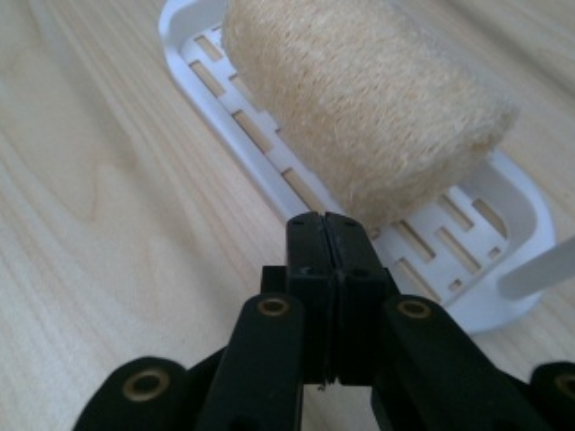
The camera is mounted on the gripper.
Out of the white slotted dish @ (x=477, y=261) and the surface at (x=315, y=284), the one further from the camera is the white slotted dish @ (x=477, y=261).
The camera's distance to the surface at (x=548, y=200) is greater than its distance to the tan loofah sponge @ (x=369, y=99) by 4.4 centimeters.
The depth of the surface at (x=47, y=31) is 16.6 centimeters.
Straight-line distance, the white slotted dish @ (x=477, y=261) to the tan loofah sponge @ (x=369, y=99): 6.8 centimeters.
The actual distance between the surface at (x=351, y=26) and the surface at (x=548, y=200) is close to 9.5 centimeters.
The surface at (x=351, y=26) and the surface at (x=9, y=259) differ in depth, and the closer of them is the surface at (x=351, y=26).
